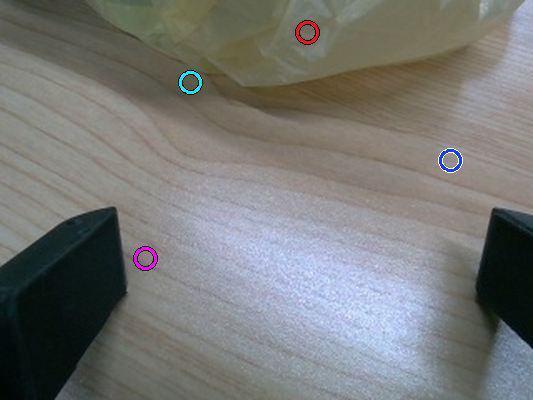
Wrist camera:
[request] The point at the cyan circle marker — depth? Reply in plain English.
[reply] It's roughly 130 mm from the lens.
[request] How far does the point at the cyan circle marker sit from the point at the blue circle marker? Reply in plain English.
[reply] Estimated: 92 mm.
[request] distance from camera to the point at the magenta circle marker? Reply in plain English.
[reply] Somewhere near 101 mm.
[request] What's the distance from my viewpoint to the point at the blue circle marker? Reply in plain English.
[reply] Its depth is about 115 mm.
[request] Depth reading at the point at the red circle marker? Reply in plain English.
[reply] Its depth is about 99 mm.
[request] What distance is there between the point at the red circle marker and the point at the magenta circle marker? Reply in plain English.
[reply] Best guess: 77 mm.
